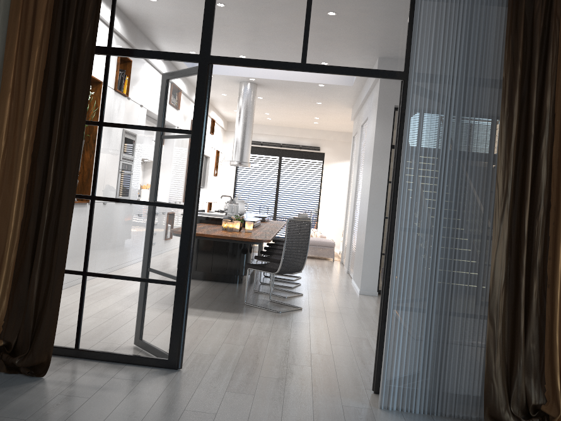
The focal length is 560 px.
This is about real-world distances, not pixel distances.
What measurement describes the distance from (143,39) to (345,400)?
2745 mm

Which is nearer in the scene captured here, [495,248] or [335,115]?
[495,248]

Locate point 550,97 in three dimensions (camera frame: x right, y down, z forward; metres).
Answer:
(1.63, -0.68, 3.38)

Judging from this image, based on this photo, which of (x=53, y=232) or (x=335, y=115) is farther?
(x=335, y=115)

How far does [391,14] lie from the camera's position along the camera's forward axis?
3.73m

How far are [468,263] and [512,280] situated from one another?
0.85 feet

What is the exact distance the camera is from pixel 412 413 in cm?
347

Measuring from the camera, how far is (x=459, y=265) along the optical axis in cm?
348

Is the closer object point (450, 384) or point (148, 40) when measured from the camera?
point (450, 384)

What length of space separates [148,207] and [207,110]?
2.53 feet

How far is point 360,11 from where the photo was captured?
12.3 ft

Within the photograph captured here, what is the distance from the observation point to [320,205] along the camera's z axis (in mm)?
16286

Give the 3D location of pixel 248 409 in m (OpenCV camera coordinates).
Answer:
(-0.18, 1.14, 3.26)

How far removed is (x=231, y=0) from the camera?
3771mm

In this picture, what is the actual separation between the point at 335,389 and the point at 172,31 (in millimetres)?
2655

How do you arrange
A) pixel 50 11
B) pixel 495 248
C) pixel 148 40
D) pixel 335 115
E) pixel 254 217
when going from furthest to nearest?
pixel 335 115 > pixel 254 217 > pixel 148 40 > pixel 50 11 > pixel 495 248

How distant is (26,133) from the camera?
350 centimetres

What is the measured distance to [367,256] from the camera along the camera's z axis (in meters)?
7.91

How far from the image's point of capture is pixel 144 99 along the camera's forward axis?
381 cm

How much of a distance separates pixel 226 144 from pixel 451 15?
1320 centimetres

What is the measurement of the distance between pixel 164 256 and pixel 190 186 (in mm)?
507

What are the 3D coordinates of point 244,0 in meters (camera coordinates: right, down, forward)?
(-0.24, -1.44, 3.77)

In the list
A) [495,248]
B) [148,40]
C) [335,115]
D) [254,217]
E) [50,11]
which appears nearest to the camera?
[495,248]
